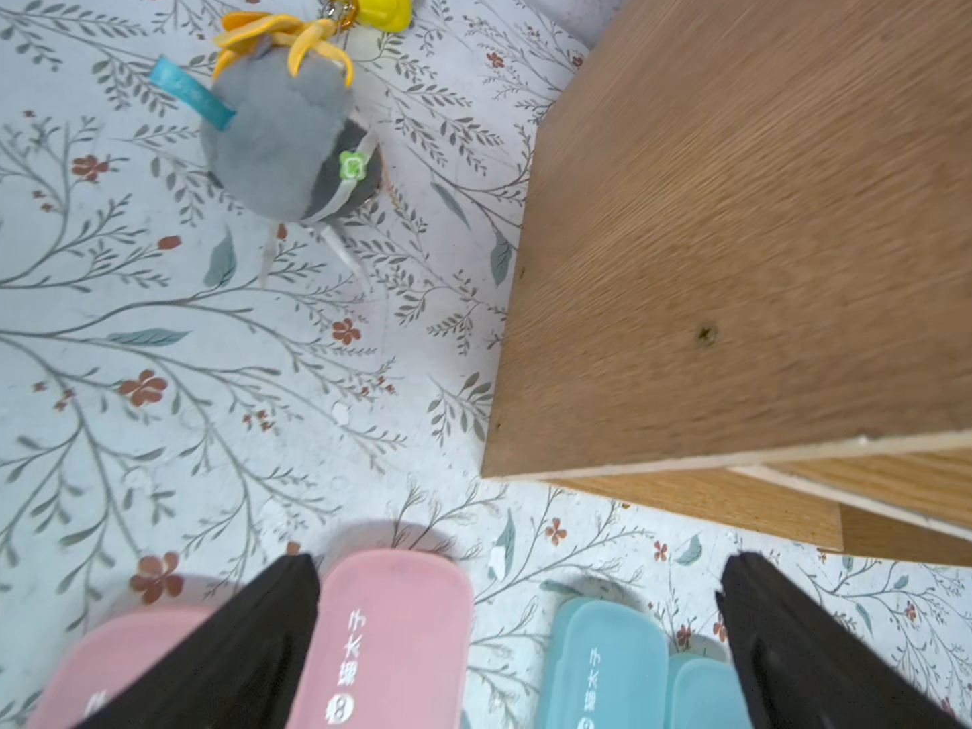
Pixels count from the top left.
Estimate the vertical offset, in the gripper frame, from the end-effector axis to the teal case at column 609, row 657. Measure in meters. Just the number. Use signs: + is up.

-0.179

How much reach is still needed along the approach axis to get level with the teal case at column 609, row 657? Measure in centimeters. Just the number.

8.1

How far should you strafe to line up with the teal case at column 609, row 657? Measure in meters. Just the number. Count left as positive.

-0.043

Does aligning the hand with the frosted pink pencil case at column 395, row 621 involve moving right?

no

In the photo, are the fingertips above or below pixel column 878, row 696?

above

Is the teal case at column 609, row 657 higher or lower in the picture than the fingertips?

lower

